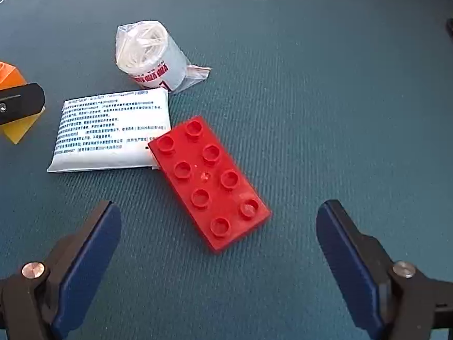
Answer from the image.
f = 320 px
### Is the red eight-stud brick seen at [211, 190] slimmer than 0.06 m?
Yes

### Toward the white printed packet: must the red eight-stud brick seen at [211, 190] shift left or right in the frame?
left

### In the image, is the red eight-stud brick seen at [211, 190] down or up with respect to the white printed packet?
down

